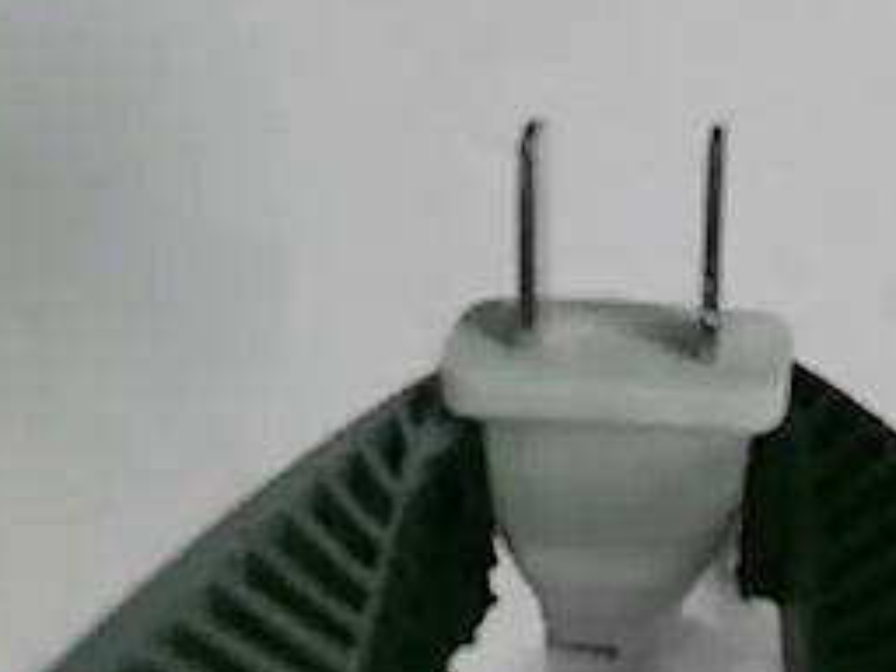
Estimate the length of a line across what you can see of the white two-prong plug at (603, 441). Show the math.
Actual size ≈ 2.3 cm
Endpoints: (443, 393), (741, 483)
Size in the image = √((741 − 443)² + (483 − 393)²) = 311 px
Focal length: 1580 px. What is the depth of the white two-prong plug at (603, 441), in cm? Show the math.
Distance from the camera = focal length × actual size ÷ size in the image = 1580 × 2.3 ÷ 311 = 11.7 cm
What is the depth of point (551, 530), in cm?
12.1
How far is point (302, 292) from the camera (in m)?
0.28
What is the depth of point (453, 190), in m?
0.29
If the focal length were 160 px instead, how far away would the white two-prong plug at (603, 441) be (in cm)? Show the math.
Distance from the camera = focal length × actual size ÷ size in the image = 160 × 2.3 ÷ 311 = 1.2 cm
